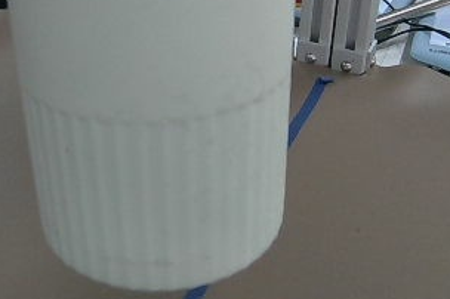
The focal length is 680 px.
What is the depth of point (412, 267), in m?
0.422
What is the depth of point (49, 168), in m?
0.212
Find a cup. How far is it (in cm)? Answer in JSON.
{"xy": [153, 8], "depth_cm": 17.6}
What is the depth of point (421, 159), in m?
0.512
